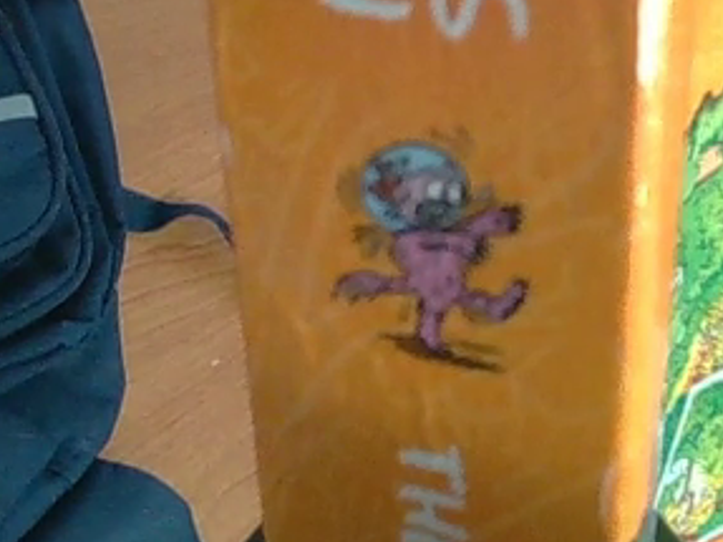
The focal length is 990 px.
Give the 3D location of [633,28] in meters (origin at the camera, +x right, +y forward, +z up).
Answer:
(0.013, 0.047, 0.012)

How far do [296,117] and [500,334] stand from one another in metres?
0.016

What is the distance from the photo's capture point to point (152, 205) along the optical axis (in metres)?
0.470

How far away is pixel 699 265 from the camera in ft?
0.405

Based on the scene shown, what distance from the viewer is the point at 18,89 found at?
35.5cm

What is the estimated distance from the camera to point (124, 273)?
44.9cm

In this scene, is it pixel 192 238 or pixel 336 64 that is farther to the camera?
pixel 192 238

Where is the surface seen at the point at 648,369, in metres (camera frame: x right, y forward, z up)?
(0.016, 0.054, -0.005)

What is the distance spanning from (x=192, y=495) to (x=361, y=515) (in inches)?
14.98

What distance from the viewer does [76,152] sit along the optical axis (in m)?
0.387

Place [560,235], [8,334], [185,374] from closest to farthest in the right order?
[560,235], [8,334], [185,374]

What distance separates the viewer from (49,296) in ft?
1.118

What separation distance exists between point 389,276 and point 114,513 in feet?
0.972

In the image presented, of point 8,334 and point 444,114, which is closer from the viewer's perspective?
point 444,114

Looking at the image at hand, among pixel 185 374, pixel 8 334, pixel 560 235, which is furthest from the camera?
pixel 185 374

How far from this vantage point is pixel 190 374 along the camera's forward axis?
17.75 inches

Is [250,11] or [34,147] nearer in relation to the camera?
[250,11]

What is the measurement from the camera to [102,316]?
36.5 cm

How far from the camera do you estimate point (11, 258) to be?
0.334 m

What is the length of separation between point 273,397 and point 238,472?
39.6 cm

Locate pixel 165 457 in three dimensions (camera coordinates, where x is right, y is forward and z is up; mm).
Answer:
(-80, 426, -76)

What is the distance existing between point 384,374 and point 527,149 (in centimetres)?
1.6

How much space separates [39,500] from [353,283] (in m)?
0.286
